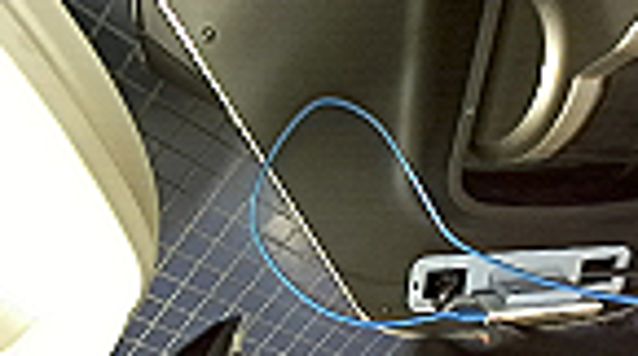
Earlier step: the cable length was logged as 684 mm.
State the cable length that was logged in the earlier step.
The logged cable length was 684 mm.
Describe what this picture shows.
A thin blue cable loops across a dark panel near a pale rectangular fitting, with a tiled floor below and a pale curved object on the left.
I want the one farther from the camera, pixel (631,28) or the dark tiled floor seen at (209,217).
dark tiled floor seen at (209,217)
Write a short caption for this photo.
A looped blue cable hangs beside a dark panel above a tiled floor.
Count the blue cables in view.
One blue cable
